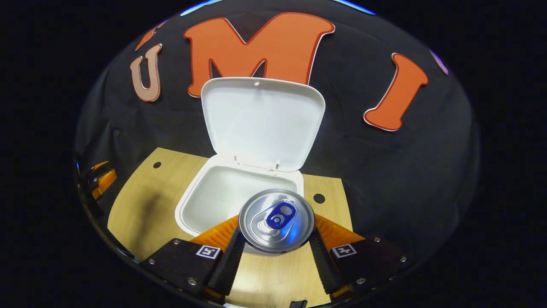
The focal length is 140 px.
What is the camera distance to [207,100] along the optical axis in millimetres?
174

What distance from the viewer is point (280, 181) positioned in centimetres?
28.2

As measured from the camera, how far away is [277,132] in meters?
0.207

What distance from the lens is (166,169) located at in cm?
49.6

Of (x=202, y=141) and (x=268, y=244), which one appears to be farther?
(x=202, y=141)

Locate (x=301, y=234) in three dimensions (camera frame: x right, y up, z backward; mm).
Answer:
(23, -77, -103)

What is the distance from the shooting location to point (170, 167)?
1.670ft

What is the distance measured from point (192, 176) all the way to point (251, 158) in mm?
392

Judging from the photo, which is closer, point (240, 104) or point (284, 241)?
point (284, 241)

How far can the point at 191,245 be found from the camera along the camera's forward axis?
6.3 cm

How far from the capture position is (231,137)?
0.232 m

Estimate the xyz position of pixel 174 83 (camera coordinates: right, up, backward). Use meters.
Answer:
(-0.283, 0.239, -0.255)

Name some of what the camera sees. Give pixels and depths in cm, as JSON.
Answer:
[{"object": "open bin", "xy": [204, 194], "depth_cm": 24.9}]

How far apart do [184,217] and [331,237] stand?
0.216 meters

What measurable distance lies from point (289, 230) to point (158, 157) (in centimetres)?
76.2

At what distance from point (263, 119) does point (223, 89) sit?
7.7 cm

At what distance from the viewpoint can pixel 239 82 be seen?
147mm

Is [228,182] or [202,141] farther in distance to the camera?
[202,141]
